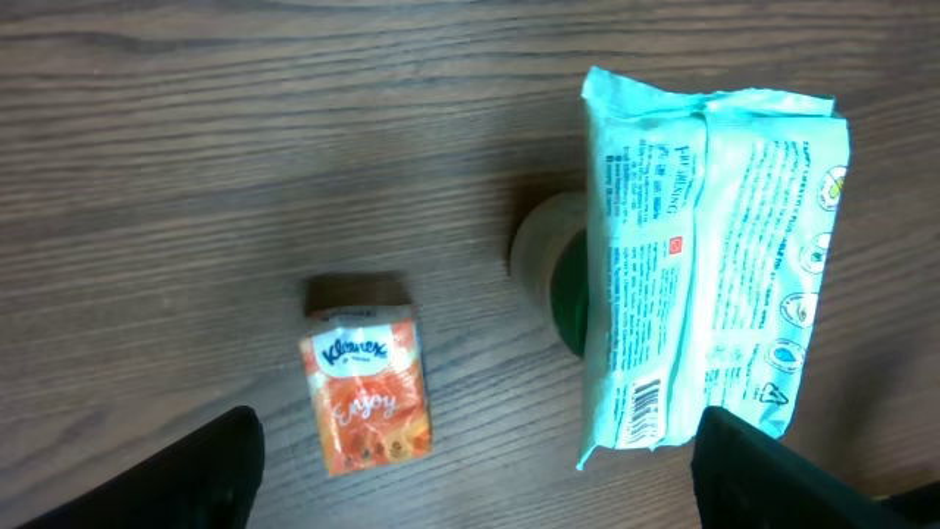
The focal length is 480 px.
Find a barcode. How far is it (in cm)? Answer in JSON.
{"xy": [642, 413], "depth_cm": 14.8}
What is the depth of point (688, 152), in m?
0.127
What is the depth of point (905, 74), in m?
0.261
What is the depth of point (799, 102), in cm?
13.5
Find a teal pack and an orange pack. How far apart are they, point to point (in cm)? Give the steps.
Teal pack: at (705, 272), depth ≈ 13.8 cm
Orange pack: at (367, 394), depth ≈ 22.0 cm
Gap across the image ≈ 12.9 cm
Depth gap = 22.0 - 13.8 = 8.2 cm
Straight-line distance = √(gap across the image² + depth gap²) = √(12.9² + 8.2²) = 15.3 cm
